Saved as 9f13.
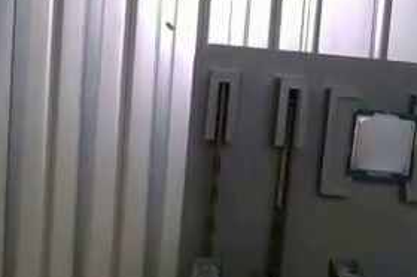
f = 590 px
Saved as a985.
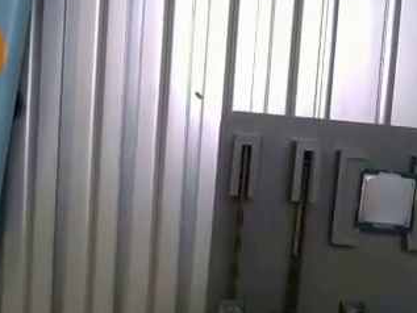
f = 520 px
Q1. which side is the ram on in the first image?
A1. right

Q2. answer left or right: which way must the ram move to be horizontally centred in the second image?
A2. left

